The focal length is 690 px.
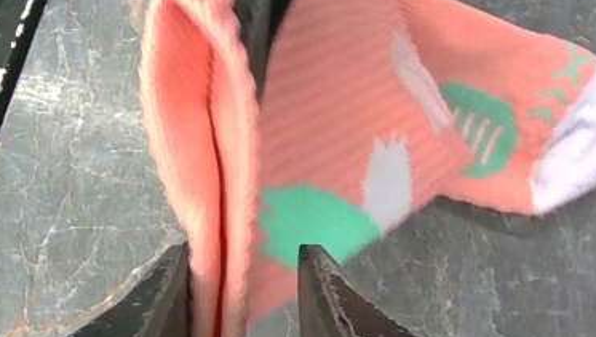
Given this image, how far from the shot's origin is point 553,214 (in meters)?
0.34

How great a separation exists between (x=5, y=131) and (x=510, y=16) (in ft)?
0.86

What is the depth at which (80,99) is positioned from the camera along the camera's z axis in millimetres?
339

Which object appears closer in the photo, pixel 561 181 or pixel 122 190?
pixel 561 181

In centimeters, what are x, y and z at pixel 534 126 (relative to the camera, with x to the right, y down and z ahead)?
(10.4, -1.8, 31.4)

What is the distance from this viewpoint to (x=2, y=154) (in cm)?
33.0

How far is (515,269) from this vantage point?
327 mm

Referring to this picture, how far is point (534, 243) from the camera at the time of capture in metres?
0.33

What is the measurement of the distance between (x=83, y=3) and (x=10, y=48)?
0.04m

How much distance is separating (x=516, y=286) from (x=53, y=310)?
215 mm

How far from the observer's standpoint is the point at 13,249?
1.045 ft

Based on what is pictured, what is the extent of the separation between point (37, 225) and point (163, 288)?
0.762 feet

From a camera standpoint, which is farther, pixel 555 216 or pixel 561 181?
pixel 555 216

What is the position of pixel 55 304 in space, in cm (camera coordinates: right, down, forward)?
(-11.3, 6.3, 31.3)

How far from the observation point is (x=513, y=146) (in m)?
0.32

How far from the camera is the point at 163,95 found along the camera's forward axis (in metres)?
0.12

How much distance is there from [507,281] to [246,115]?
23.8 cm

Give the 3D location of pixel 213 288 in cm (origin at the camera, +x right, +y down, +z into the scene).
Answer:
(-1.6, 2.2, 12.8)

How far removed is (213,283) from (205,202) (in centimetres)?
1.6

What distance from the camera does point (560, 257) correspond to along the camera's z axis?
0.33 meters
